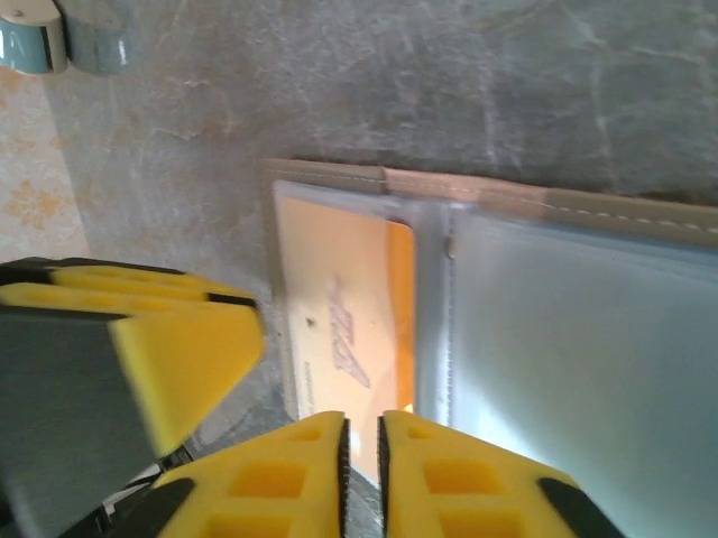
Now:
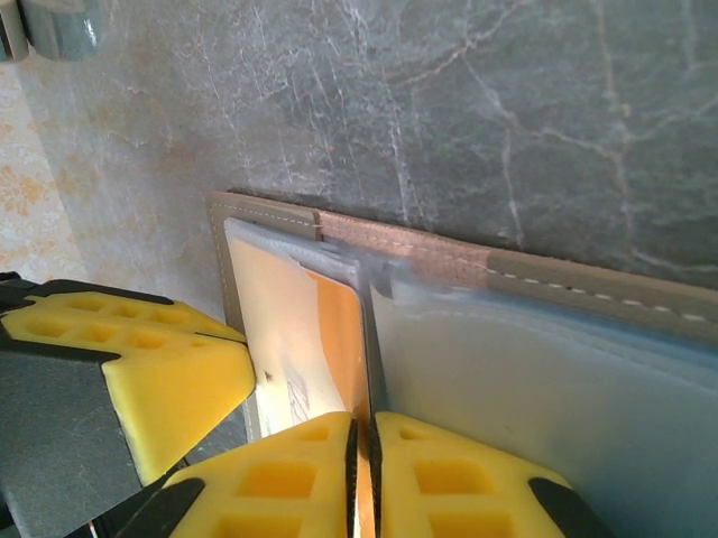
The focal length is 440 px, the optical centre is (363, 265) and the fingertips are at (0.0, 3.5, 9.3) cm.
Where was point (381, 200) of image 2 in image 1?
[466, 140]
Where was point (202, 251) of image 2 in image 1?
[253, 231]
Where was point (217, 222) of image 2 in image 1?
[266, 187]
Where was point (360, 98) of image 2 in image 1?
[451, 51]
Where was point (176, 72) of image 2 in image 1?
[247, 58]
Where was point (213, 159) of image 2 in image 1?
[279, 135]
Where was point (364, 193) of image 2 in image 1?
[447, 137]
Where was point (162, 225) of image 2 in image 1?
[207, 214]
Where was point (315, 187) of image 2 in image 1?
[395, 142]
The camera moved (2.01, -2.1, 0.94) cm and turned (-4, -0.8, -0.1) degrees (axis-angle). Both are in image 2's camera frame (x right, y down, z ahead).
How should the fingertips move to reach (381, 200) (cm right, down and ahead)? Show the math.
Match in image 1: (466, 140)
Lens distortion: small
With the camera's turn undone = (466, 140) rotated by (4, 0.8, 0.1) degrees = (475, 106)
Shift in x = 475 − 381 = 94 px
Pixels from centre = 475 − 363 = 112 px
Depth = (focal length × move right − pixels from centre × move ahead) ÷ shift = (440 × 2.01 − 112 × 0.94) ÷ 94 = (884.4 − 105.28) ÷ 94 = 779.12 ÷ 94 = 8.3 cm
Right of the camera = (x − centre x) × depth ÷ focal length = (381 − 363) × 8.3 ÷ 440 = 0.3 cm
Down from the camera = (y − centre y) × depth ÷ focal length = (200 − 265) × 8.3 ÷ 440 = -1.2 cm
From the fingertips = (right, down, depth) − fingertips = (0.3, -1.2, 8.3) − (0.0, 3.5, 9.3) = (0.3, -4.7, -1.0) cm
Between the fingers? no
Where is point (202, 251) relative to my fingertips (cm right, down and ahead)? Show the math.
Match in image 1: (253, 231)
Lens distortion: small
With the camera's turn undone = (253, 231) rotated by (4, 0.8, 0.1) degrees = (259, 200)
Shift in x = 259 − 202 = 57 px
Pixels from centre = 259 − 363 = -104 px
Depth = (focal length × move right − pixels from centre × move ahead) ÷ shift = (440 × 2.01 − (-104) × 0.94) ÷ 57 = (884.4 − (-97.76)) ÷ 57 = 982.16 ÷ 57 = 17.2 cm
Right of the camera = (x − centre x) × depth ÷ focal length = (202 − 363) × 17.2 ÷ 440 = -6.3 cm
Down from the camera = (y − centre y) × depth ÷ focal length = (251 − 265) × 17.2 ÷ 440 = -0.5 cm
From the fingertips = (right, down, depth) − fingertips = (-6.3, -0.5, 17.2) − (0.0, 3.5, 9.3) = (-6.3, -4.0, 7.9) cm
Between the fingers? no
